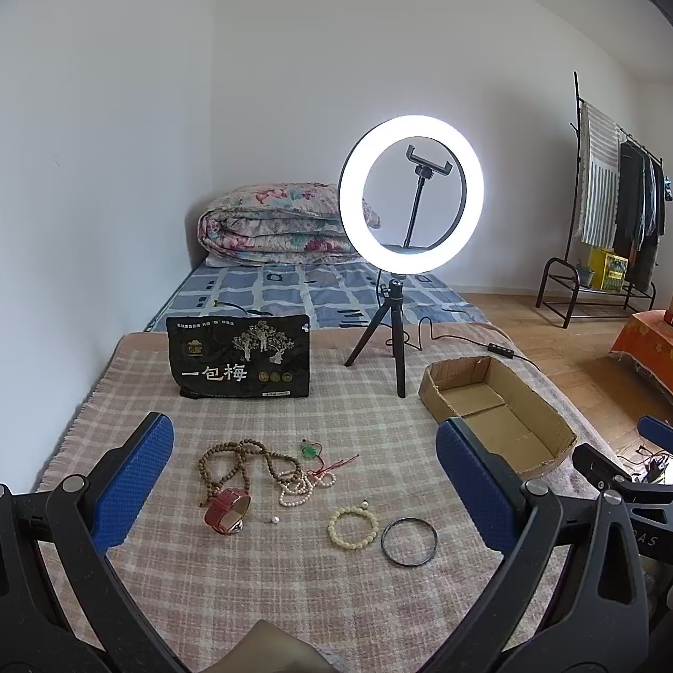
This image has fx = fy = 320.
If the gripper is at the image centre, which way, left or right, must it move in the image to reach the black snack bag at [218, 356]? left
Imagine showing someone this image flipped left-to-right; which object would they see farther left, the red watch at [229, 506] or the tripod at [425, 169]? the tripod
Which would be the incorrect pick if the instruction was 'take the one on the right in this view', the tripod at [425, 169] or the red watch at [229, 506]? the red watch
